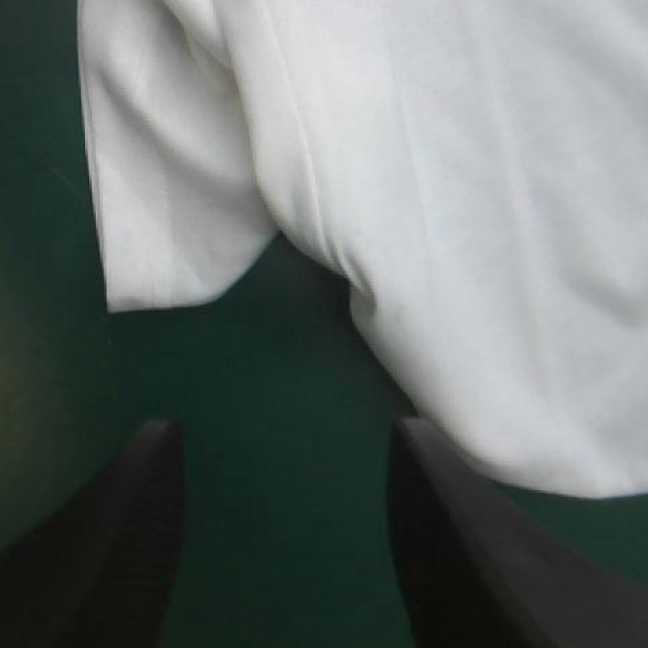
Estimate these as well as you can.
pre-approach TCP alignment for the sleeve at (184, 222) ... left by 3.2 cm / up by 1.9 cm
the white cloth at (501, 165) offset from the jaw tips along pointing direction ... 11.2 cm
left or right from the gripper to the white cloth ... right
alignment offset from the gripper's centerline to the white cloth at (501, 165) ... right by 6.8 cm / up by 3.4 cm
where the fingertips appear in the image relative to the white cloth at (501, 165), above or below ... below
